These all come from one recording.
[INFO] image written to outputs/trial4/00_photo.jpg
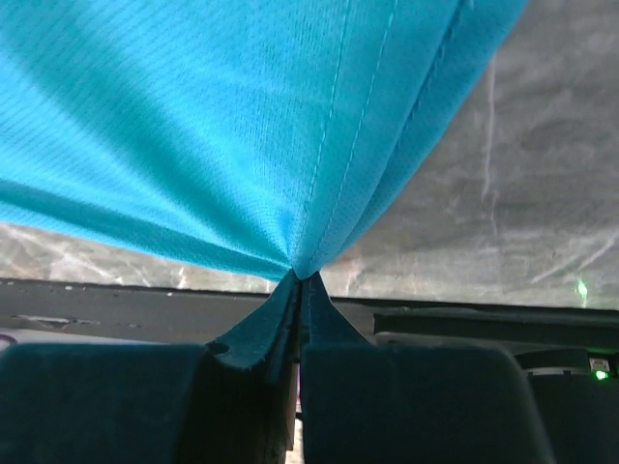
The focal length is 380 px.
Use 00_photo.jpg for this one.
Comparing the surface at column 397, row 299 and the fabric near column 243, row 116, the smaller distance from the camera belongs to the fabric near column 243, row 116.
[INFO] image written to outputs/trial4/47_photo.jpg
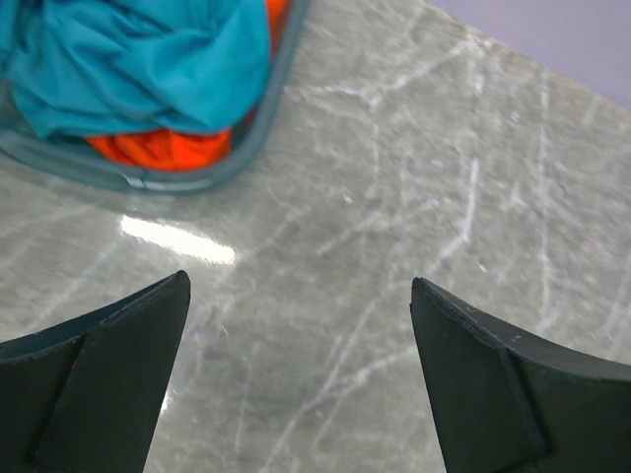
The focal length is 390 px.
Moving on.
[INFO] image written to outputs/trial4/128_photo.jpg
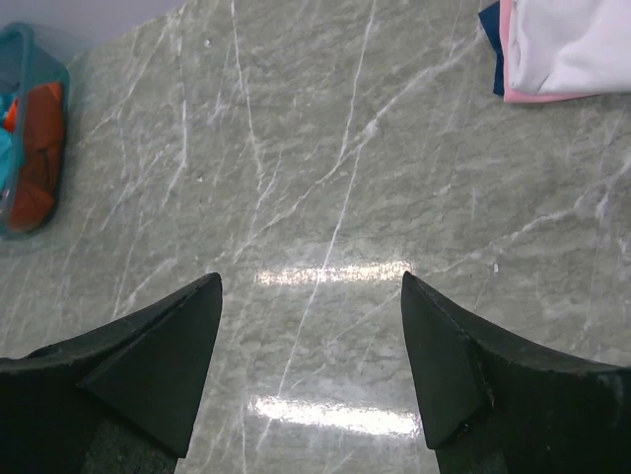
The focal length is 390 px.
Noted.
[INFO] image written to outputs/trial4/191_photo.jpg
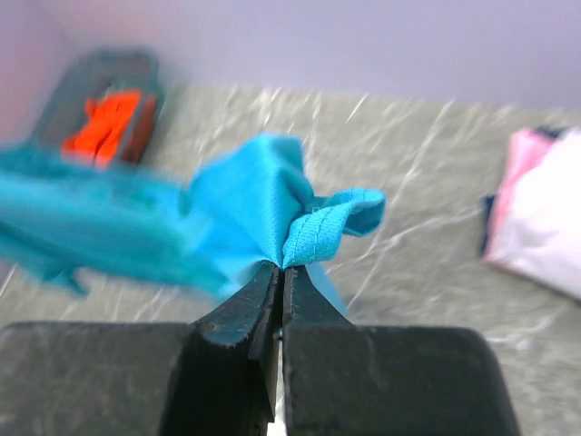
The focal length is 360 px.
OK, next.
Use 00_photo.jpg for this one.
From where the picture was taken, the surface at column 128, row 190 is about twelve centimetres away.
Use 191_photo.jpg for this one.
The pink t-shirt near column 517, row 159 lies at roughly fifty centimetres from the camera.
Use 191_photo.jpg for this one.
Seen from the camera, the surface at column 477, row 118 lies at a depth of sixty centimetres.
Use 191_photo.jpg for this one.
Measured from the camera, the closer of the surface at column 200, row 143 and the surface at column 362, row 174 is the surface at column 362, row 174.
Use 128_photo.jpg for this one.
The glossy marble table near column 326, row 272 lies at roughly forty centimetres from the camera.
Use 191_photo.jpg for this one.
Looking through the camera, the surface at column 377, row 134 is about sixty-three centimetres away.
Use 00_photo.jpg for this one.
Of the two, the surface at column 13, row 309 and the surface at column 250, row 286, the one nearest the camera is the surface at column 250, row 286.
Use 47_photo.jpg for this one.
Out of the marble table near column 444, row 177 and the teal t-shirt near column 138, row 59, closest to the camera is the teal t-shirt.
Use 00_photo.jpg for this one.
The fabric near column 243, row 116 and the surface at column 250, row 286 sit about twelve centimetres from each other.
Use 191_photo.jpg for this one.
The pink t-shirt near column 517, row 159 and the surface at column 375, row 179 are twenty-one centimetres apart.
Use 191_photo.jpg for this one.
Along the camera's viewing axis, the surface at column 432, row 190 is fifty-seven centimetres out.
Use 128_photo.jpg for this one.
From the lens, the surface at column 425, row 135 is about thirty-eight centimetres away.
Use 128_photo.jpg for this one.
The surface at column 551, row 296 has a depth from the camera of thirty-one centimetres.
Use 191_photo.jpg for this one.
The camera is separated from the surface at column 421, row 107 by sixty-three centimetres.
